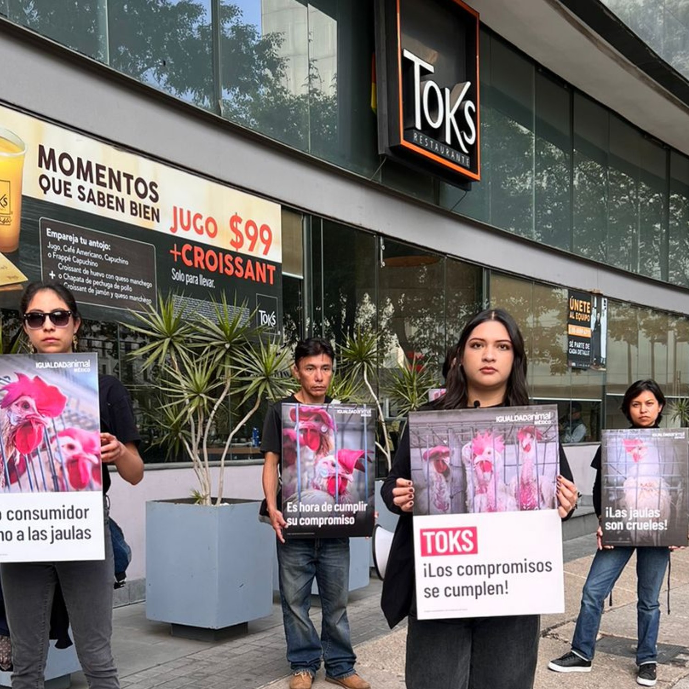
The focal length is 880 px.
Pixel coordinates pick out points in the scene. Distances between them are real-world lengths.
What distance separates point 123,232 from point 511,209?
772 centimetres

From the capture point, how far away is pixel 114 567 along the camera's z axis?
345 cm

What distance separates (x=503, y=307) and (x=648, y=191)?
260 inches

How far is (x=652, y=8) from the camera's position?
49.0 feet

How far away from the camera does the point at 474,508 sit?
2834 millimetres

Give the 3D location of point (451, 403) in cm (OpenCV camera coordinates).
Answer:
(36, 20, 298)

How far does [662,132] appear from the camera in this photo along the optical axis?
18266 millimetres

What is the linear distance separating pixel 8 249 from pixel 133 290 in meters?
1.24

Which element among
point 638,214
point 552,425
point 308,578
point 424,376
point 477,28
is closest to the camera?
point 552,425

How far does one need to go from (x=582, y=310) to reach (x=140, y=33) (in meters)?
10.3

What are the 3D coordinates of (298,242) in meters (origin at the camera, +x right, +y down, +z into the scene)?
(-0.50, -1.12, 9.60)

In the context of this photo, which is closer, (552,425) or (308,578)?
(552,425)

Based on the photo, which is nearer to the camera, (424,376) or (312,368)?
(312,368)

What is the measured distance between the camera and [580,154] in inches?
623

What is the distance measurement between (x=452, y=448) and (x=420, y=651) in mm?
700

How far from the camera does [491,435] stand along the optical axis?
282 cm

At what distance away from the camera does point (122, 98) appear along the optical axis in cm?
750

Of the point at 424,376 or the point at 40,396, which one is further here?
the point at 424,376

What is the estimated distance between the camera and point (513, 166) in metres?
13.8

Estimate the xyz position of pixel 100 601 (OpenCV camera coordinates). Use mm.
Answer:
(-886, 936, 3195)

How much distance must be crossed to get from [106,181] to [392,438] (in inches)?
197

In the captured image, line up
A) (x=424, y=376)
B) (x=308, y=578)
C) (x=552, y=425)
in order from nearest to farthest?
1. (x=552, y=425)
2. (x=308, y=578)
3. (x=424, y=376)

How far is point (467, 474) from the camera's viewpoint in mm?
2830
